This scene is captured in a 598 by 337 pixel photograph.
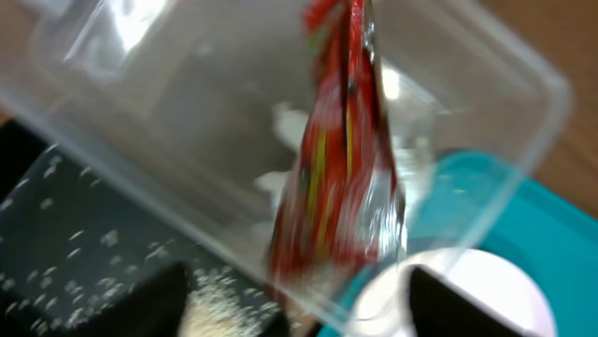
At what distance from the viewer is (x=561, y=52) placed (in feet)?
0.893

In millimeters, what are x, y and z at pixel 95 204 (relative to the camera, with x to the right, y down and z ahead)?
(-178, 31, 262)

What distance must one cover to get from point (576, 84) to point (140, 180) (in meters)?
0.403

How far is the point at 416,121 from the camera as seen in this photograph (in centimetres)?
26.4

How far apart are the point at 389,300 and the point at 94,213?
0.274m

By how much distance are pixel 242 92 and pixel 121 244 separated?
171 millimetres

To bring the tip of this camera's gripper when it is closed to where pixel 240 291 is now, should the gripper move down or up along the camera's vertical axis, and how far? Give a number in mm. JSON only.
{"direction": "down", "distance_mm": 76}

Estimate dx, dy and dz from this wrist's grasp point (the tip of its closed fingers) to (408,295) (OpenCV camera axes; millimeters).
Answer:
(33, 4, -5)

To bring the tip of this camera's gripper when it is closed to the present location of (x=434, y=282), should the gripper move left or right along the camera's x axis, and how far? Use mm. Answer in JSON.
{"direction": "right", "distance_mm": 36}

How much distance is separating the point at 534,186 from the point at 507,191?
2.3 centimetres

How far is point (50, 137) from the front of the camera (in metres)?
0.258

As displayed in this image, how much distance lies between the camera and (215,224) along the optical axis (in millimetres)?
271

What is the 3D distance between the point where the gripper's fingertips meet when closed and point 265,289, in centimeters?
19.7

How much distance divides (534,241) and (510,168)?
0.244ft

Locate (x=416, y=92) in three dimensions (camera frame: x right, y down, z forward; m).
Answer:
(0.101, -0.067, 0.263)

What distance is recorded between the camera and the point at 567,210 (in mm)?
273

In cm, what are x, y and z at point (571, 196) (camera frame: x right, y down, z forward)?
(25.7, 2.5, 28.4)

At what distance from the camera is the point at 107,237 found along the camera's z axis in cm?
26.5

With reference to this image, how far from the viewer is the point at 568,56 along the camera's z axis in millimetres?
273

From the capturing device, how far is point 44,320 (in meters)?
0.267

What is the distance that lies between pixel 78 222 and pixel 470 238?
0.348 m

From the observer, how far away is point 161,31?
256mm
